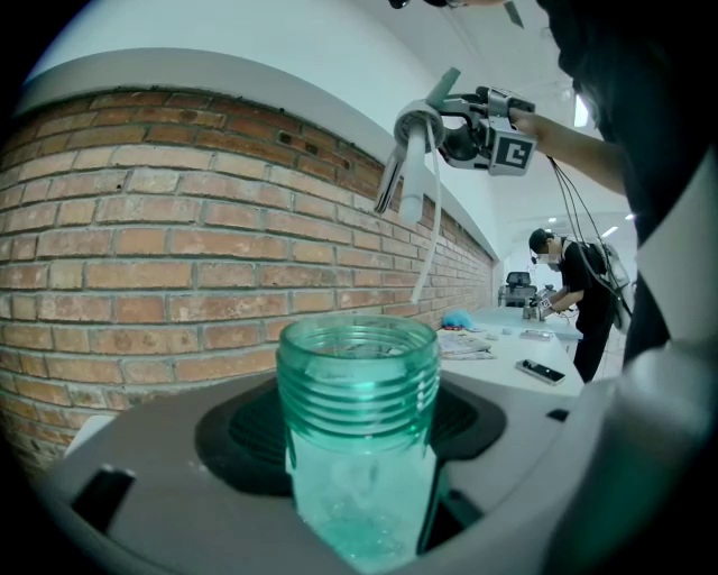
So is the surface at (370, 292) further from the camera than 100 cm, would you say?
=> No
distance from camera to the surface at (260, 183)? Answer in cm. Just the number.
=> 30.5
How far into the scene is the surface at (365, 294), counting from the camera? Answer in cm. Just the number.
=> 50.6
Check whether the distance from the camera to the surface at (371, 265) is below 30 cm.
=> No
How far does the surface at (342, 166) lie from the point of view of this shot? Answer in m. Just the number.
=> 0.443
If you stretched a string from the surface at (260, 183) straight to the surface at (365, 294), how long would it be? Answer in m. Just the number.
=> 0.395
